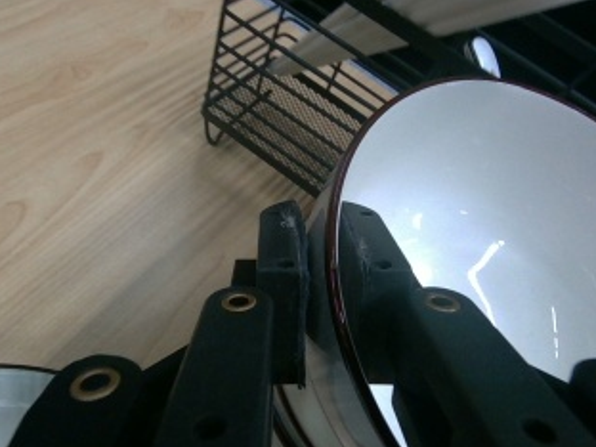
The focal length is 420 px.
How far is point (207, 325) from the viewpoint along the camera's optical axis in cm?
6.7

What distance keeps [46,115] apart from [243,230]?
134mm

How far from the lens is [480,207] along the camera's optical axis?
0.19 m

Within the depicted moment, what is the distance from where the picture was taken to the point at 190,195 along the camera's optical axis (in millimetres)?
238

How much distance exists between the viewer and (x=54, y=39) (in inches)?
10.58

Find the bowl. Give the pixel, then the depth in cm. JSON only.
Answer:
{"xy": [520, 243], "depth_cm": 19.0}

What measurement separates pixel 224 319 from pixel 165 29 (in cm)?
30.5

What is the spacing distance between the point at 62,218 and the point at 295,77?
0.636 feet

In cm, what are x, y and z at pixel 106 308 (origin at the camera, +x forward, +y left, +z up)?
(18.9, 9.0, -4.0)

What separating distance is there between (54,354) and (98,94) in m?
0.16

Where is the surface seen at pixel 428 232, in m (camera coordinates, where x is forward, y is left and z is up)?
(0.189, -0.058, -0.004)

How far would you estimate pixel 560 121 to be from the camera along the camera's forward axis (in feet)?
0.56

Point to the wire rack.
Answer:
(274, 100)

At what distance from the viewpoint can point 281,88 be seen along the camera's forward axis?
12.18 inches

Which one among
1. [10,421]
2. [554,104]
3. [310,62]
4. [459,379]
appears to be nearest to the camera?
[459,379]

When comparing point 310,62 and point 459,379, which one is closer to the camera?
point 459,379

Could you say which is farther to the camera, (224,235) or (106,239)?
(224,235)

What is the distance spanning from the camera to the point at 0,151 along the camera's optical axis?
213mm

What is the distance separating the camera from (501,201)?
0.19m
